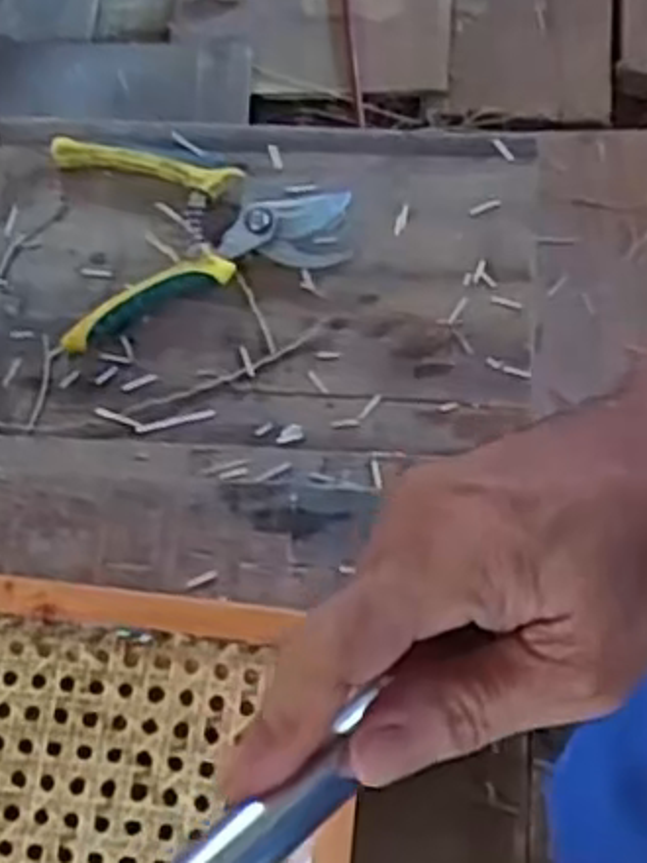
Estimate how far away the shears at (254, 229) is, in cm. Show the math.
Opposite edges: (61, 347), (349, 190)
Actual size across the view ~ 19.9 cm
Size in the image = sqrt((349 - 61)**2 + (347 - 190)**2) = 328 px
Focal length ~ 1150 px
Distance = focal length * actual size / size in the image = 1150 * 19.9 / 328 = 69.8 cm
